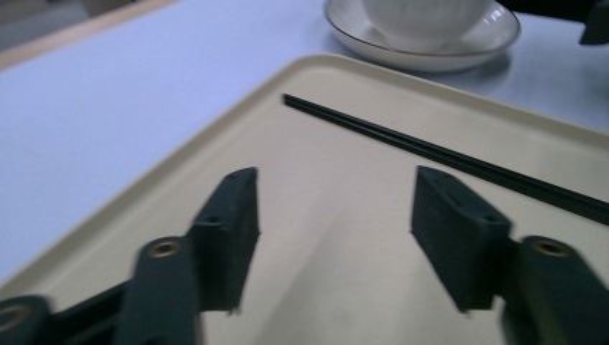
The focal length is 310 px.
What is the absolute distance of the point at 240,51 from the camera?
0.304 meters

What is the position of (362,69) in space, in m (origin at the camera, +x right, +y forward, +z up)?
(0.049, 0.263, 0.087)

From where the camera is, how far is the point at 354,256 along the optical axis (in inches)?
6.22

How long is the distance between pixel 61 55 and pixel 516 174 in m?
0.398

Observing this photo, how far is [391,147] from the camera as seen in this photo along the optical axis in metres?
0.211

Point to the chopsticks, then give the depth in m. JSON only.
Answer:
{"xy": [431, 147], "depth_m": 0.206}

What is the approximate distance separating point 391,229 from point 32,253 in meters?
0.189

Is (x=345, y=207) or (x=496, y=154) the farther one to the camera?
(x=496, y=154)

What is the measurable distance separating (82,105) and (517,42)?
1.327 feet

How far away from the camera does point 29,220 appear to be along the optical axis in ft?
0.570

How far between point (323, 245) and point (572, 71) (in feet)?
0.935

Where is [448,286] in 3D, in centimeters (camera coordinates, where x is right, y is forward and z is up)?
(3.9, 8.3, -3.1)

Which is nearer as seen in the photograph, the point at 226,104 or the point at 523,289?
the point at 523,289

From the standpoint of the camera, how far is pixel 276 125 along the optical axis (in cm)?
22.4

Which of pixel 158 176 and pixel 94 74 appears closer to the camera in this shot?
pixel 158 176

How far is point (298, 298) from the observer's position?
5.68 inches

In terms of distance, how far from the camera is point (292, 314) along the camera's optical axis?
0.457 ft

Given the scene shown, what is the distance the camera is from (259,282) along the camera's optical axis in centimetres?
14.9
